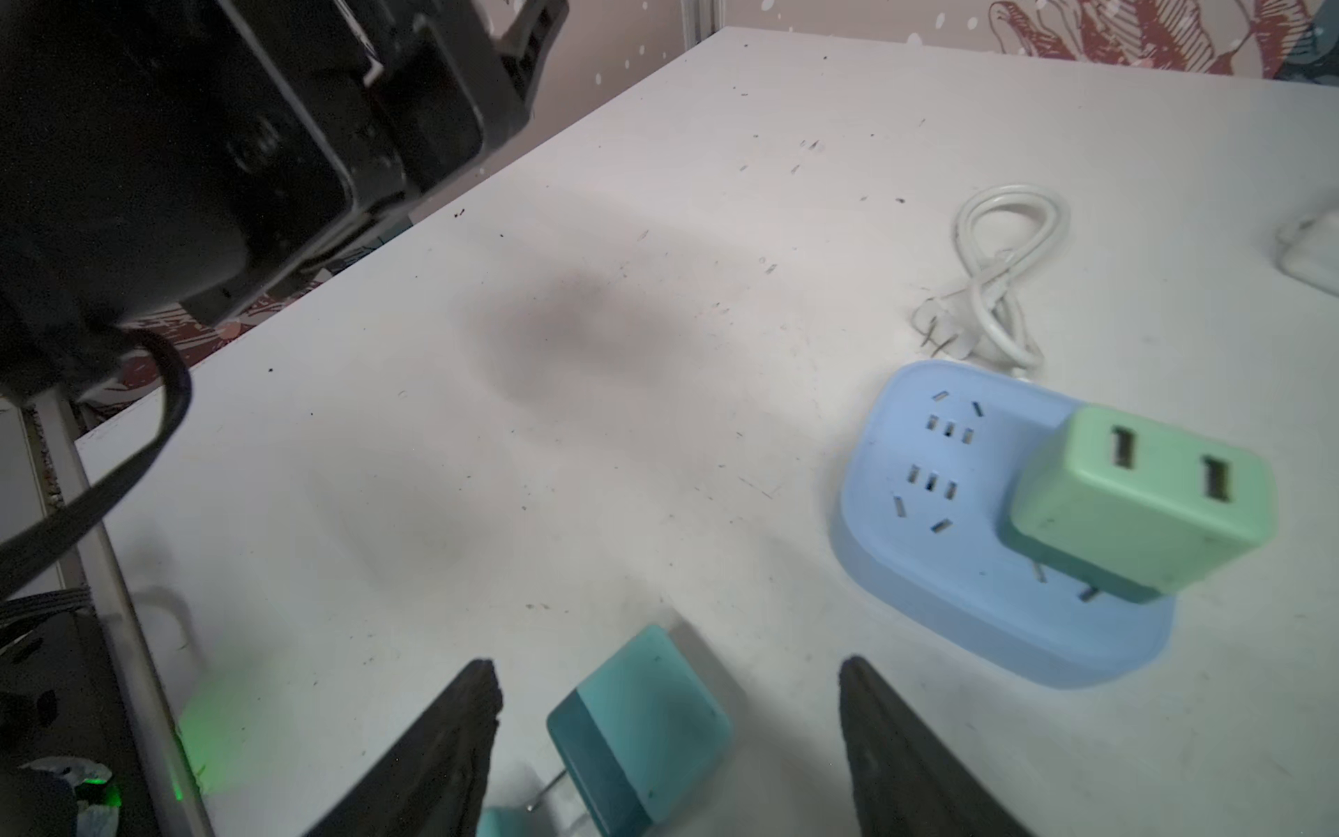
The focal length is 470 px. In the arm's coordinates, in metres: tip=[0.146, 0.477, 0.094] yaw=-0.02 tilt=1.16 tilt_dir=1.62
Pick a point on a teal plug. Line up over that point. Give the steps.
Teal plug: at (637, 731)
Going straight down, the gripper lands at: (694, 725)
Offset right in the picture ≈ -0.016 m
Offset up in the picture ≈ -0.001 m
Picture right, in the arm's axes = (cos(yaw), sin(yaw)) = (cos(-0.02), sin(-0.02)) = (1.000, -0.020)
Picture up, in the arm's axes = (-sin(yaw), cos(yaw)) = (0.020, 1.000)
Move = offset right · picture right + offset up · picture up = -0.016 · (1.000, -0.020) + (-0.001) · (0.020, 1.000) = (-0.016, -0.001) m
New position = tip + move = (0.146, 0.477) + (-0.016, -0.001) = (0.130, 0.476) m
Distance to move = √((-0.016)² + (-0.001)²) = 0.016 m
Lined up before the move (within 0.02 m)? 0.016 < 0.02, so yes
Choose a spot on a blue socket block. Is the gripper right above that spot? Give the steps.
Blue socket block: at (935, 508)
Going straight down, the gripper lands at: (694, 725)
Offset right in the picture ≈ 0.088 m
Offset up in the picture ≈ 0.057 m
Picture right, in the arm's axes = (cos(yaw), sin(yaw)) = (cos(-0.02), sin(-0.02)) = (1.000, -0.020)
Picture up, in the arm's axes = (-sin(yaw), cos(yaw)) = (0.020, 1.000)
Move = offset right · picture right + offset up · picture up = 0.088 · (1.000, -0.020) + 0.057 · (0.020, 1.000) = (0.089, 0.055) m
New position = tip + move = (0.146, 0.477) + (0.089, 0.055) = (0.235, 0.532) m
Distance to move = √(0.089² + 0.055²) = 0.105 m
Lined up (within 0.02 m)? 0.105 ≥ 0.02, so no
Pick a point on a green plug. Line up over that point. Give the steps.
Green plug: at (1137, 499)
Going straight down, the gripper lands at: (694, 725)
Offset right in the picture ≈ 0.115 m
Offset up in the picture ≈ 0.034 m
Picture right, in the arm's axes = (cos(yaw), sin(yaw)) = (cos(-0.02), sin(-0.02)) = (1.000, -0.020)
Picture up, in the arm's axes = (-sin(yaw), cos(yaw)) = (0.020, 1.000)
Move = offset right · picture right + offset up · picture up = 0.115 · (1.000, -0.020) + 0.034 · (0.020, 1.000) = (0.116, 0.032) m
New position = tip + move = (0.146, 0.477) + (0.116, 0.032) = (0.262, 0.509) m
Distance to move = √(0.116² + 0.032²) = 0.120 m
Lined up before the move (within 0.02 m)? 0.120 ≥ 0.02, so no
